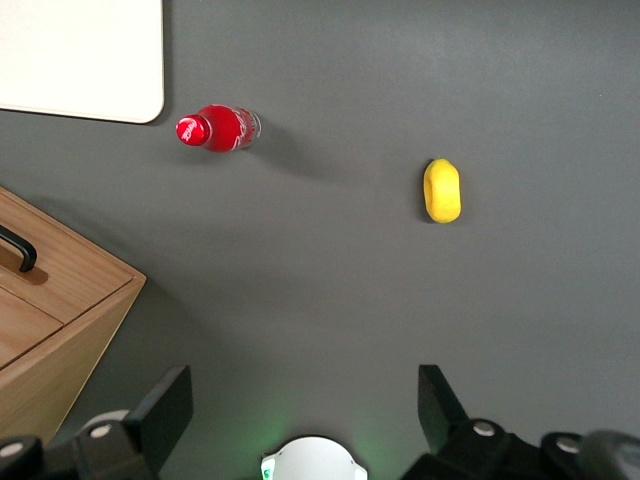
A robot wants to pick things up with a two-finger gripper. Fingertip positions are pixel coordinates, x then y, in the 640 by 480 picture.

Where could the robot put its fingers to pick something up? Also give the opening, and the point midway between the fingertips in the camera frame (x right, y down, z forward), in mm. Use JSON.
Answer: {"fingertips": [[425, 221], [459, 163]], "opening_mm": 86, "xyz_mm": [156, -63, 511]}

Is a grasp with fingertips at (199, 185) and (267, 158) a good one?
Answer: No

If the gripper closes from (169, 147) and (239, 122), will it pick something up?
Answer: Yes

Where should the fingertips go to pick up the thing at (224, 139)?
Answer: [[208, 102], [214, 156]]

